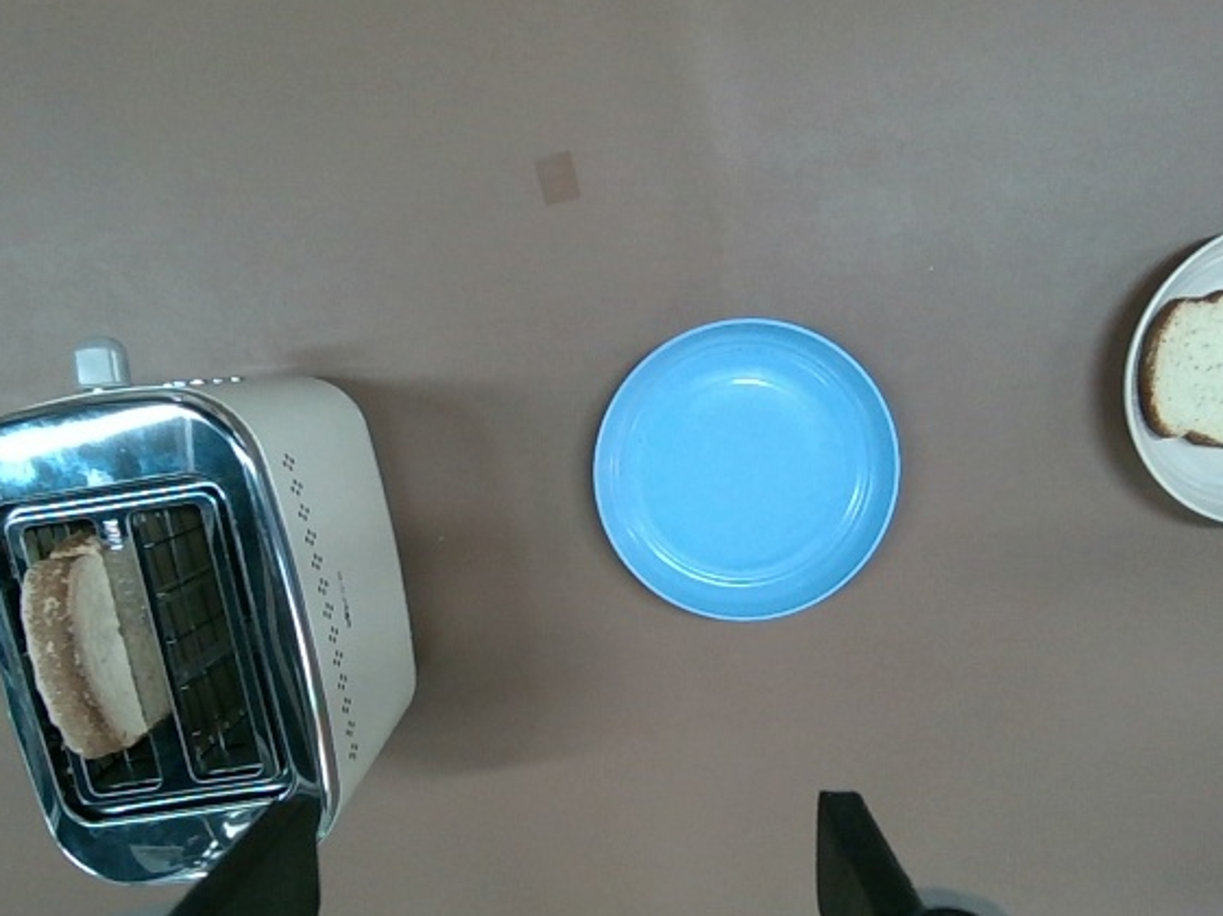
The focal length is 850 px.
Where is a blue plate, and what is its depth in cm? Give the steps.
Position in the image: (746, 450)
Opposite edges: (638, 577), (856, 360)
Apparent span = √((856 - 638)² + (577 - 360)²) = 308 px
True span ≈ 20.0 cm
Depth = focal length × true span / apparent span = 850 × 20.0 / 308 = 55.2 cm
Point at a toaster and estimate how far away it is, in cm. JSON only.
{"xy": [238, 483], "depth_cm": 39.3}
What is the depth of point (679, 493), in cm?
56.8
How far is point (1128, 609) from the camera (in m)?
0.590
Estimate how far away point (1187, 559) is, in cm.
58.4
